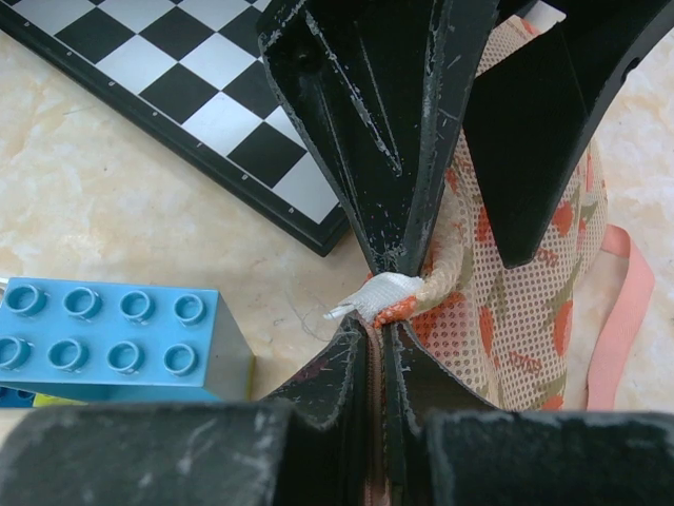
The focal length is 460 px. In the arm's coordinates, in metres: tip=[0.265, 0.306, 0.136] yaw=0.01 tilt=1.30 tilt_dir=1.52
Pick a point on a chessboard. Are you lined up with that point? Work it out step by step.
Chessboard: at (163, 55)
Spot straight below the gripper: (342, 379)
Gap right in the image ≈ -0.128 m
Gap up in the image ≈ 0.199 m
Image right, in the arm's axes = (cos(yaw), sin(yaw)) = (cos(0.01), sin(0.01)) = (1.000, 0.010)
Image up, in the arm's axes = (-sin(yaw), cos(yaw)) = (-0.010, 1.000)
Move = gap right × image right + gap up × image up = -0.128 × (1.000, 0.010) + 0.199 × (-0.010, 1.000) = (-0.130, 0.198) m
Goal = tip + move = (0.265, 0.306) + (-0.130, 0.198) = (0.135, 0.504) m
Distance to move = √((-0.130)² + 0.198²) = 0.237 m
Lined up (within 0.02 m)? 0.237 ≥ 0.02, so no
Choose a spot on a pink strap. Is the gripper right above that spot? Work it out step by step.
Pink strap: at (632, 303)
Spot straight below the gripper: (342, 379)
Gap right in the image ≈ 0.193 m
Gap up in the image ≈ 0.054 m
Image right, in the arm's axes = (cos(yaw), sin(yaw)) = (cos(0.01), sin(0.01)) = (1.000, 0.010)
Image up, in the arm's axes = (-sin(yaw), cos(yaw)) = (-0.010, 1.000)
Move = gap right × image right + gap up × image up = 0.193 × (1.000, 0.010) + 0.054 × (-0.010, 1.000) = (0.192, 0.056) m
Goal = tip + move = (0.265, 0.306) + (0.192, 0.056) = (0.457, 0.362) m
Distance to move = √(0.192² + 0.056²) = 0.200 m
Lined up (within 0.02 m)? 0.200 ≥ 0.02, so no
